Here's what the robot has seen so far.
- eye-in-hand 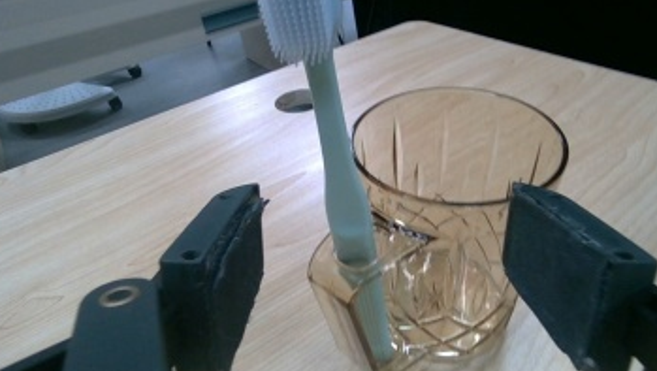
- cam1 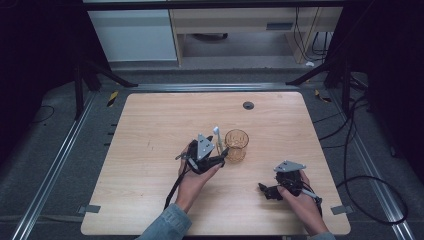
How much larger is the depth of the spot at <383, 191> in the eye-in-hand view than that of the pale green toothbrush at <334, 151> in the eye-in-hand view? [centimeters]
3.4 cm
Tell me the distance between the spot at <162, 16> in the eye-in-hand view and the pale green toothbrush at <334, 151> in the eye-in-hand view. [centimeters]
141.4 cm
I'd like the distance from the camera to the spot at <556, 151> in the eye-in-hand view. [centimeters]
14.3 cm
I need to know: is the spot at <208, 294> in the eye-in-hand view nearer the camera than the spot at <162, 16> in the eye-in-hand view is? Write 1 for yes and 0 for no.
1
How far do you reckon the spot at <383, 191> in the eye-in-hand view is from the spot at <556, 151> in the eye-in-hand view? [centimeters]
6.6 cm
